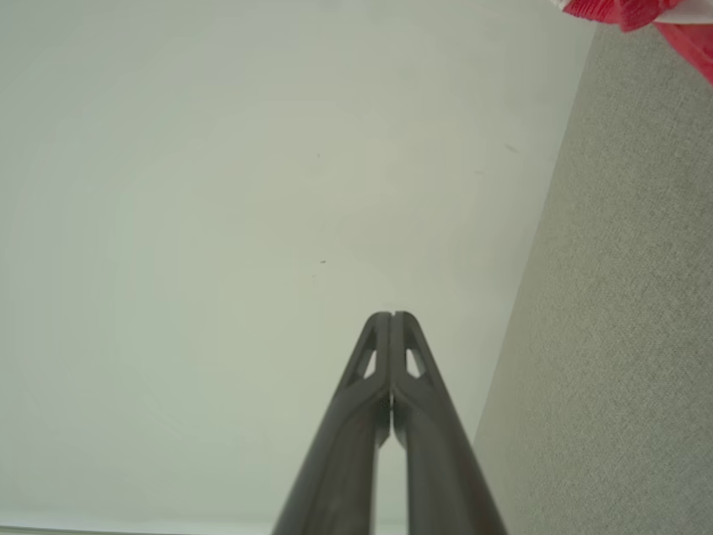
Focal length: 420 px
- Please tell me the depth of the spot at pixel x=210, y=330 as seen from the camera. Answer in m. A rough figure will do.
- Maybe 0.71 m.
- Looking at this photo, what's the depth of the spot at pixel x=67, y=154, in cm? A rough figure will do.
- I'd estimate 56 cm.
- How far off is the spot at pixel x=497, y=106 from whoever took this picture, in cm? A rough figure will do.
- Depth: 46 cm.
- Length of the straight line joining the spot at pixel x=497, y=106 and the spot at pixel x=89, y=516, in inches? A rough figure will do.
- 55 in
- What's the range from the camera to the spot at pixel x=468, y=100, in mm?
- Its depth is about 465 mm.
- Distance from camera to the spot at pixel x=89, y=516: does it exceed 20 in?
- yes
